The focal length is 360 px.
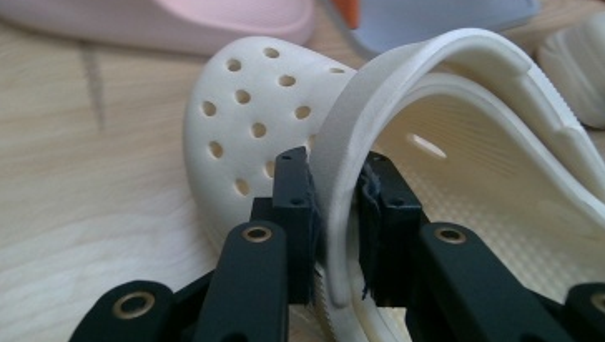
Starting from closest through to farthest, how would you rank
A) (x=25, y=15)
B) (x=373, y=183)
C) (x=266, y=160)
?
(x=373, y=183) → (x=266, y=160) → (x=25, y=15)

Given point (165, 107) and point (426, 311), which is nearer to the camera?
point (426, 311)

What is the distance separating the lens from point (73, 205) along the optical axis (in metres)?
0.198

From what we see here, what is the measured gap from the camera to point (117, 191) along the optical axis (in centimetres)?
20.7

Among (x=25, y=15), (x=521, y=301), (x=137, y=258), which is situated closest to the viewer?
(x=521, y=301)

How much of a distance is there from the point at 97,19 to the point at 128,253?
0.156 m

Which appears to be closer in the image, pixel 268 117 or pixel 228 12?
pixel 268 117

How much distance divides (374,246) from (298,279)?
0.019m

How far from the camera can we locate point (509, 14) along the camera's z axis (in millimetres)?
374

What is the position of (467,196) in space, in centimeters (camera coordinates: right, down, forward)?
(8.0, 1.3, 17.7)

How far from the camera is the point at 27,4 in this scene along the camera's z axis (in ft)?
0.749

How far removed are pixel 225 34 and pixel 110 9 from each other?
7.4cm

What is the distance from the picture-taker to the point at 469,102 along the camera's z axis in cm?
13.6

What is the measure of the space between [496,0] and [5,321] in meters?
0.473

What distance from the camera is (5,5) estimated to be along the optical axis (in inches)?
9.09

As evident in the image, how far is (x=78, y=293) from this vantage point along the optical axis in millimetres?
179

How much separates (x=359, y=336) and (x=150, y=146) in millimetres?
181

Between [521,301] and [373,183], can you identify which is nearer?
[521,301]

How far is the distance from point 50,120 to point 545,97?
0.255 meters

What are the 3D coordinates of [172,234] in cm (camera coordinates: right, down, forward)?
(-7.5, 3.7, 20.4)

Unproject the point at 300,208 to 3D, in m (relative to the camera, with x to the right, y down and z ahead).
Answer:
(-0.001, 0.008, 0.081)

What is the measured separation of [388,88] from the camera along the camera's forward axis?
95 millimetres

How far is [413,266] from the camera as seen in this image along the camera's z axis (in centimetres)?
7.9
